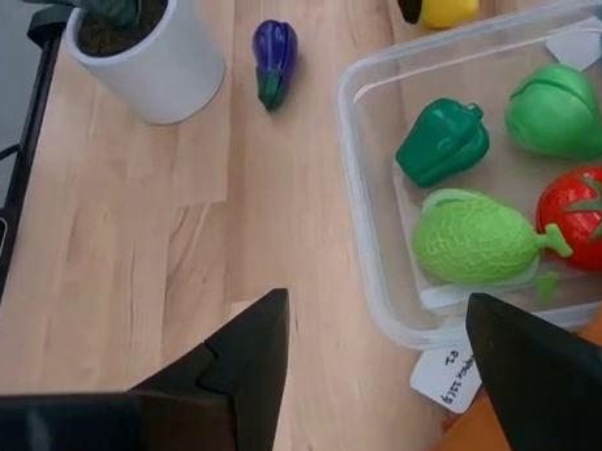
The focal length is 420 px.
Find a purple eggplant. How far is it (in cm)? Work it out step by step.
Location: (274, 54)
Edge pixels: (256, 65), (295, 65)
Apparent span = 295 − 256 = 39 px
Physical span ≈ 3.1 cm
Distance = focal length × physical span ÷ apparent span = 420 × 3.1 ÷ 39 = 33.4 cm
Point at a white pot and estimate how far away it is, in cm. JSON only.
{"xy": [145, 56], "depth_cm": 29.7}
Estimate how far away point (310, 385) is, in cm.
25.8
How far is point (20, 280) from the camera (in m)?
0.340
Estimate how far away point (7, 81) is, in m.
0.439
